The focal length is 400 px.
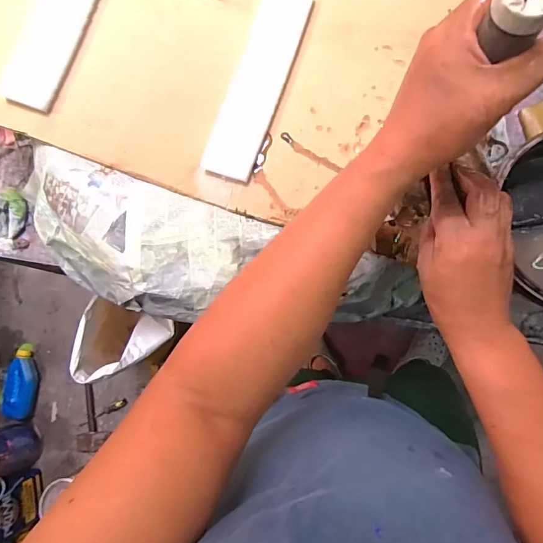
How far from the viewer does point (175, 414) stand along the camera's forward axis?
0.941 feet

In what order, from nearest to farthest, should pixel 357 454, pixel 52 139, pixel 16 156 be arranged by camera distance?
pixel 357 454 < pixel 52 139 < pixel 16 156

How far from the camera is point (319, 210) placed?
0.972 ft

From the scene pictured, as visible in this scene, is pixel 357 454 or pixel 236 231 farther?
pixel 236 231

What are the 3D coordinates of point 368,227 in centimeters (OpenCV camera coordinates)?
(7.2, -3.3, 29.9)

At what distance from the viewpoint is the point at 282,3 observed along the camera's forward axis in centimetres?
57.6

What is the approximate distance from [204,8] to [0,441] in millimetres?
1493

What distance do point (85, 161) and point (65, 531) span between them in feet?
1.598

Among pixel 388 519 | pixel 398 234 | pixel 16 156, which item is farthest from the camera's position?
pixel 16 156

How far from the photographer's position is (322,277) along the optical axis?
299 mm

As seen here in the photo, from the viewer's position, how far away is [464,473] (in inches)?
13.80

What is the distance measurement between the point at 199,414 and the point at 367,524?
13.7cm

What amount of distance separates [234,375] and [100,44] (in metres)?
0.544

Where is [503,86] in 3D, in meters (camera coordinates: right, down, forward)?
(0.139, -0.111, 0.241)

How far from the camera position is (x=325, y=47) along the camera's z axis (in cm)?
56.9

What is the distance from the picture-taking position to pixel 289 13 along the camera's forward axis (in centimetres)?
57.6

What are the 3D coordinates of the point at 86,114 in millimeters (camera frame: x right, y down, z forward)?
(-269, -228, 572)

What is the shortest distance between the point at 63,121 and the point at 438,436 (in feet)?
2.052

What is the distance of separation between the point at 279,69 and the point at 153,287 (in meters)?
0.360

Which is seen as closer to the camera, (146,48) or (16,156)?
(146,48)

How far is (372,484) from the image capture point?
0.314 m

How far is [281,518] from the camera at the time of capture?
260 mm

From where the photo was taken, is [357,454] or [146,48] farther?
[146,48]
